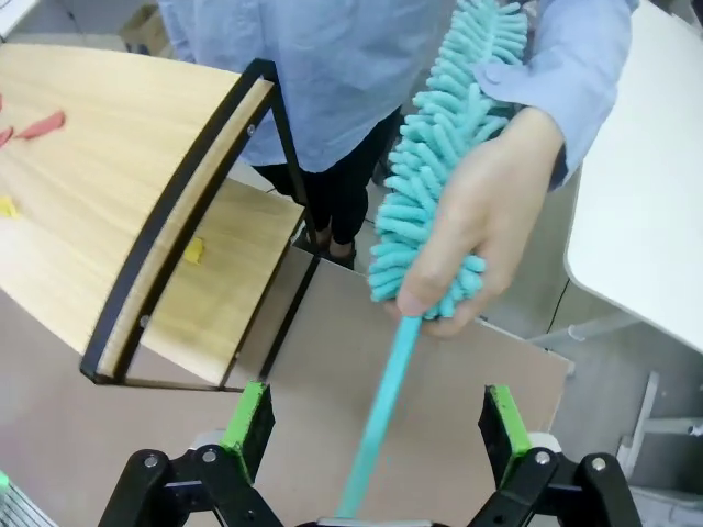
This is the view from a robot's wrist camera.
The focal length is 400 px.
Estimate the real-world distance between the point at (213, 52) and the point at (153, 466). Measure in inches. A rough figure will do.

19 inches

which is nearer, the point at (369, 405) or the point at (213, 52)

the point at (213, 52)

If I drew a straight line from the point at (313, 373) to the point at (369, 405), how long would it be, in inches? A rough figure will do.

3 inches

Tell me whether the point at (313, 373) is closer to the camera than the point at (345, 179). True or false?

true

Using depth, how far is the point at (95, 361) from the point at (417, 350), in inches? A rough figure will do.

16 inches

Camera-to-point at (417, 350) range, in inches? A rough figure will do.

20 inches

